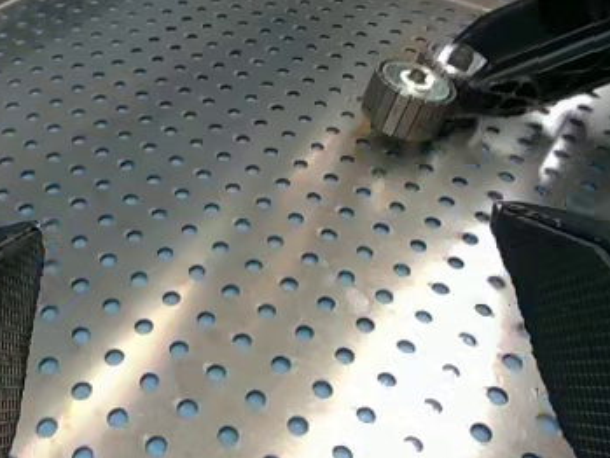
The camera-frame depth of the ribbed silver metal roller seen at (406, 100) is 0.294 meters.
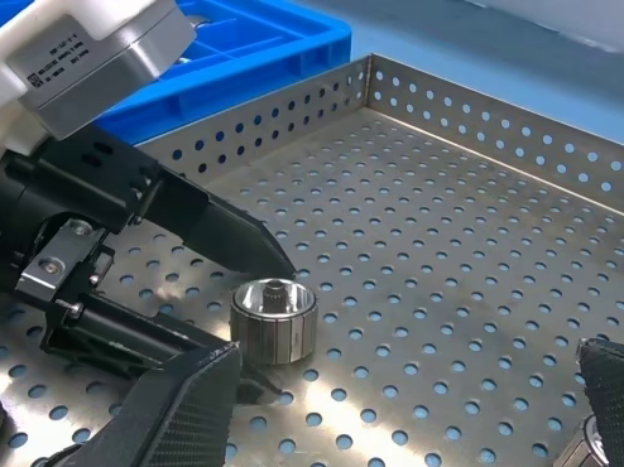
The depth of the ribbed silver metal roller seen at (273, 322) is 0.217 meters.
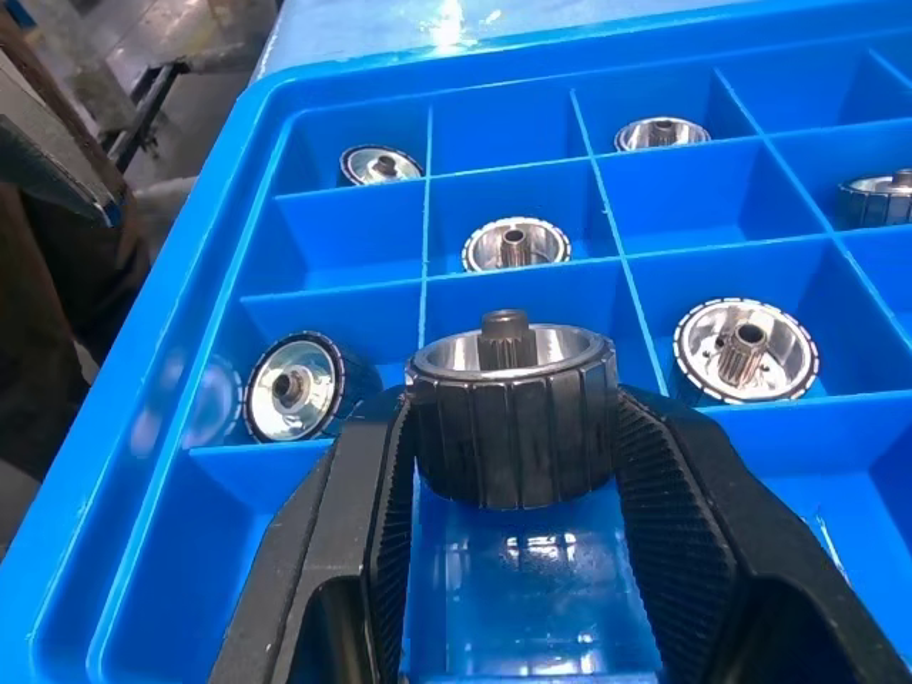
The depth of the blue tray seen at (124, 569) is 0.095 meters.
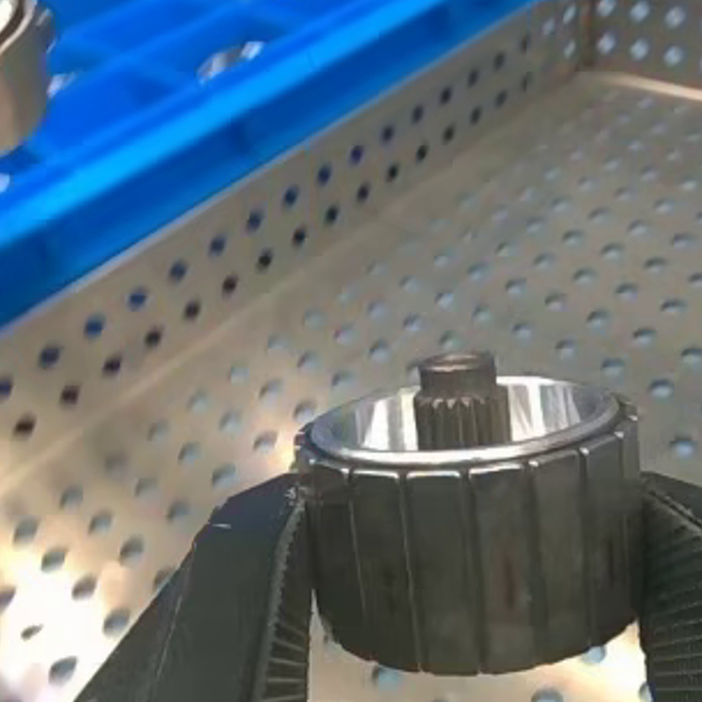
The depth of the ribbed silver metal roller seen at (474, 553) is 0.083 meters.
